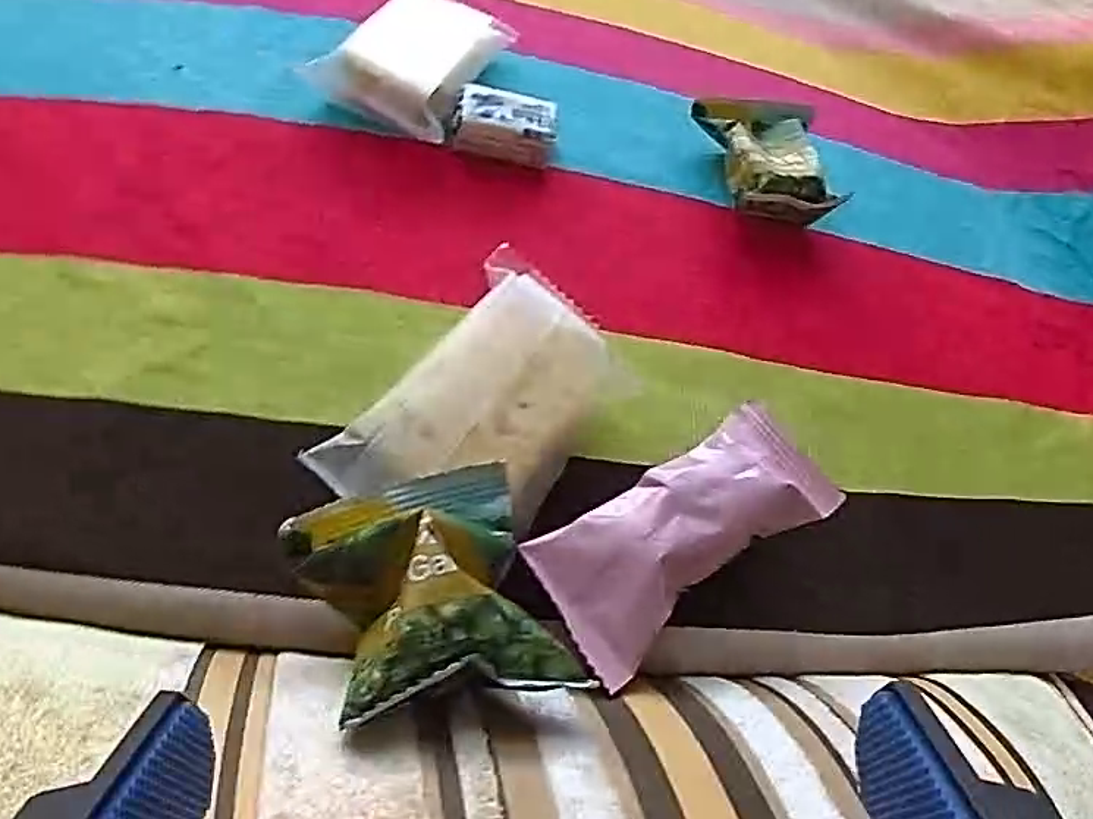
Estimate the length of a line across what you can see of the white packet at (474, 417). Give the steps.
Real span ~ 4.2 cm
Endpoints: (416, 362), (549, 489)
Apparent span = sqrt((549 - 416)**2 + (489 - 362)**2) = 184 px
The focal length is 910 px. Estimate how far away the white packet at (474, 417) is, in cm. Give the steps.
Depth = focal length * real span / apparent span = 910 * 4.2 / 184 = 20.8 cm
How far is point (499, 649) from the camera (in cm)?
16.1
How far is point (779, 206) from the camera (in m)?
0.297
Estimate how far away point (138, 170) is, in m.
0.234
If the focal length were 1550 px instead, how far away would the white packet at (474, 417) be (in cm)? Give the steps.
Depth = focal length * real span / apparent span = 1550 * 4.2 / 184 = 35.4 cm
